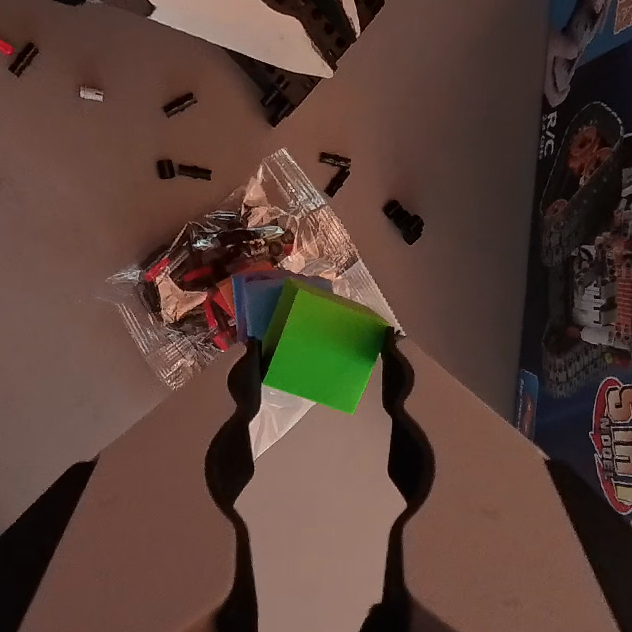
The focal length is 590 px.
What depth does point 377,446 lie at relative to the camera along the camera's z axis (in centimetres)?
35.1

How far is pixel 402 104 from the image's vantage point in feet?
1.087

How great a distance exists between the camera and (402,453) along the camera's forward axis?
0.106 meters

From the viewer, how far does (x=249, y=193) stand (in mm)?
302

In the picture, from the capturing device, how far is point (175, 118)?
307mm

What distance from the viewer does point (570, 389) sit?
30.0 centimetres

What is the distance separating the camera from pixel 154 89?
0.304 metres
